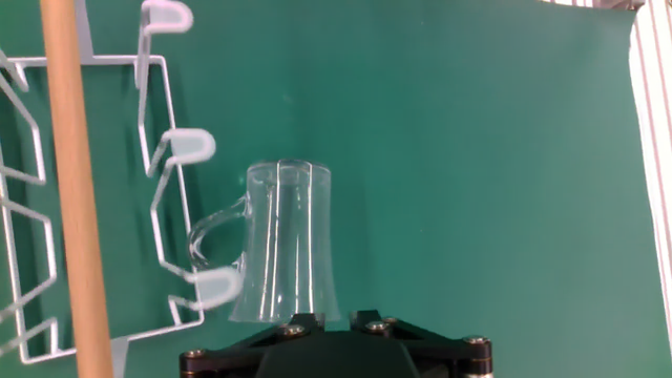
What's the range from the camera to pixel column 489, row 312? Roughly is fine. 21 in.
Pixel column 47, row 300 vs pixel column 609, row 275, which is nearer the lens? Pixel column 47, row 300.
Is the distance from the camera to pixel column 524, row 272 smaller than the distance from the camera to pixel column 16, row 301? No.
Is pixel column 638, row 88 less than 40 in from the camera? Yes.
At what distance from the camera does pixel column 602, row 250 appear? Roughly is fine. 24 in.
